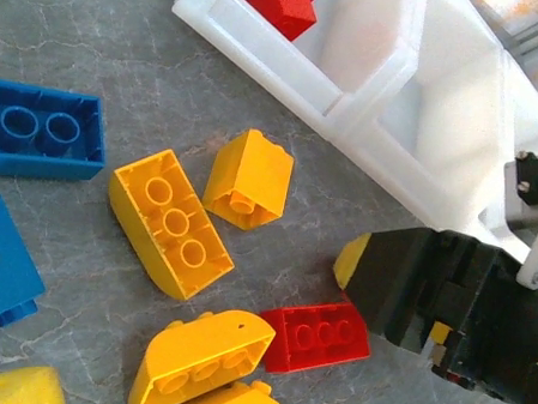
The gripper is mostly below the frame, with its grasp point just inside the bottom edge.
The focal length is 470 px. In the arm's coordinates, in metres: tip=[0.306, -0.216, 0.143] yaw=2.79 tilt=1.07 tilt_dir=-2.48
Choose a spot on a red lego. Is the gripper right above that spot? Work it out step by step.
Red lego: at (318, 336)
Going straight down, the gripper lands at: (61, 398)
Gap right in the image ≈ 0.120 m
Gap up in the image ≈ 0.032 m
Image right, in the arm's axes = (cos(yaw), sin(yaw)) = (cos(2.79), sin(2.79)) = (-0.939, 0.344)
Image up, in the arm's axes = (-sin(yaw), cos(yaw)) = (-0.344, -0.939)
Move = gap right × image right + gap up × image up = 0.120 × (-0.939, 0.344) + 0.032 × (-0.344, -0.939) = (-0.124, 0.011) m
New position = tip + move = (0.306, -0.216) + (-0.124, 0.011) = (0.182, -0.205) m
Distance to move = √((-0.124)² + 0.011²) = 0.124 m
Lined up (within 0.02 m)? 0.124 ≥ 0.02, so no
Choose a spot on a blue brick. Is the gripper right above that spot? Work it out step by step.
Blue brick: at (22, 148)
Going straight down, the gripper lands at: (61, 398)
Gap right in the image ≈ -0.036 m
Gap up in the image ≈ 0.091 m
Image right, in the arm's axes = (cos(yaw), sin(yaw)) = (cos(2.79), sin(2.79)) = (-0.939, 0.344)
Image up, in the arm's axes = (-sin(yaw), cos(yaw)) = (-0.344, -0.939)
Move = gap right × image right + gap up × image up = -0.036 × (-0.939, 0.344) + 0.091 × (-0.344, -0.939) = (0.002, -0.098) m
New position = tip + move = (0.306, -0.216) + (0.002, -0.098) = (0.308, -0.314) m
Distance to move = √(0.002² + (-0.098)²) = 0.098 m
Lined up (within 0.02 m)? 0.098 ≥ 0.02, so no
